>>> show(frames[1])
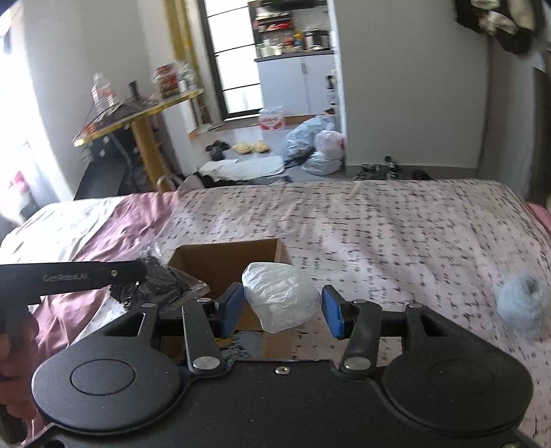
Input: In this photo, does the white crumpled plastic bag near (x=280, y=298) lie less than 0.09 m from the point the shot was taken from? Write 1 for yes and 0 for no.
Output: 0
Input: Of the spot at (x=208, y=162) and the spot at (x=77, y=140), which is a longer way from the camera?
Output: spot at (x=208, y=162)
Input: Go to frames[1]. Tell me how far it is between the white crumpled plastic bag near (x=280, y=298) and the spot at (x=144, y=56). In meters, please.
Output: 1.81
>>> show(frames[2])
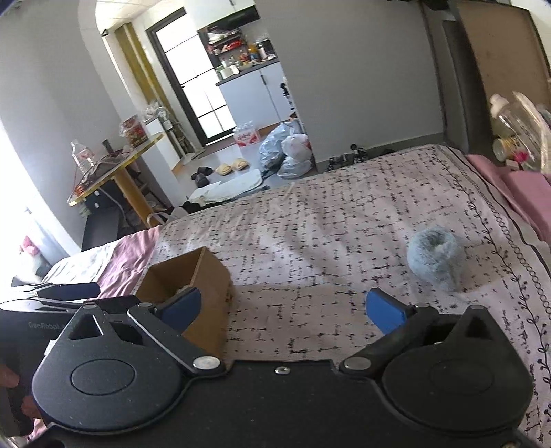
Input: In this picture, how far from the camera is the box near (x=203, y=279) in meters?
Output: 0.39
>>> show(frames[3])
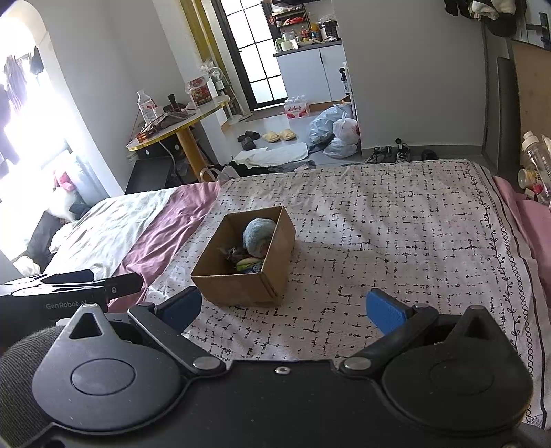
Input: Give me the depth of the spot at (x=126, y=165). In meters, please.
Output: 1.66
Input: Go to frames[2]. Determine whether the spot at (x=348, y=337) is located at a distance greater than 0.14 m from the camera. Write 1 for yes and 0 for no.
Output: 1
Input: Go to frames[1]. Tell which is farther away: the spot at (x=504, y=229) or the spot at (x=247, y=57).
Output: spot at (x=247, y=57)
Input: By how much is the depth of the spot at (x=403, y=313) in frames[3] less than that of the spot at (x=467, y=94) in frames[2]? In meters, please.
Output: 0.40
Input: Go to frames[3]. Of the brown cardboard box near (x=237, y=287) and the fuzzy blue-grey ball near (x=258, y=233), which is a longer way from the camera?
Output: fuzzy blue-grey ball
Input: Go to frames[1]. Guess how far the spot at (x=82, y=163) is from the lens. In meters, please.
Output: 1.27
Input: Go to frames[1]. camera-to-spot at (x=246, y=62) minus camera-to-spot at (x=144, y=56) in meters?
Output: 1.46
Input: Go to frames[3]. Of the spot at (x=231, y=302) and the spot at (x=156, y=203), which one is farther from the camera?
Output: spot at (x=156, y=203)
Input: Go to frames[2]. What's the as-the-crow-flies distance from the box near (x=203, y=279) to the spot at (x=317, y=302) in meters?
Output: 0.18
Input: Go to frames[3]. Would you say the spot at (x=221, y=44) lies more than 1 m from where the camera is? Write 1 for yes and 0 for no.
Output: 1
